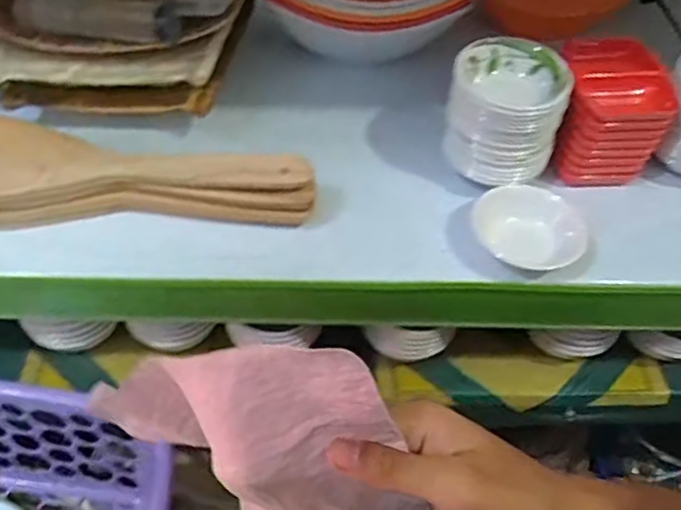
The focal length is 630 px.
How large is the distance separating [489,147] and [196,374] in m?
0.326

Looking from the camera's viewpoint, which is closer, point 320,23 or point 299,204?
point 299,204

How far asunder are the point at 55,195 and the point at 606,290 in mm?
434

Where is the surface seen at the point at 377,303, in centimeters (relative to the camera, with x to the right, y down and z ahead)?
(2.8, 3.8, 49.1)

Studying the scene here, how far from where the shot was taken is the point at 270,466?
279mm

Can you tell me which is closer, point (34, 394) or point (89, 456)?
point (34, 394)

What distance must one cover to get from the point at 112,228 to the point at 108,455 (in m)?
0.219

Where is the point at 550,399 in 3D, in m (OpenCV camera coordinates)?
(0.190, 0.131, 0.587)

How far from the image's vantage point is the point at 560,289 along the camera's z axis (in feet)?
1.609

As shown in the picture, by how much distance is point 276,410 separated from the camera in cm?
27.2

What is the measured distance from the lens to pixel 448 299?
494 mm

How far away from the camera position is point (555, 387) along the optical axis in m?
0.591

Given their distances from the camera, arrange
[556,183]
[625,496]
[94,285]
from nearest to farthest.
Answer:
[625,496]
[94,285]
[556,183]

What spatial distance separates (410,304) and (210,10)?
293mm

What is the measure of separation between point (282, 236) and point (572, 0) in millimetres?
389

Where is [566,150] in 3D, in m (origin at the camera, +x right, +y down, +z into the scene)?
(0.186, -0.087, 0.528)

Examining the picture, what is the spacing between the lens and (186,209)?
0.501 m

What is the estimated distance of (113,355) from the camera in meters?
0.577

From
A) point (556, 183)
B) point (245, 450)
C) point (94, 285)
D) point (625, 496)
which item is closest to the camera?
point (245, 450)

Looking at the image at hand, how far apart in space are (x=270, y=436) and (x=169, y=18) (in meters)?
0.361

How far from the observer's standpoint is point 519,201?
51.8 cm

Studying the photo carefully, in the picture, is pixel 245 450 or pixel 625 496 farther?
pixel 625 496

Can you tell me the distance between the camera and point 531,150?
0.512m
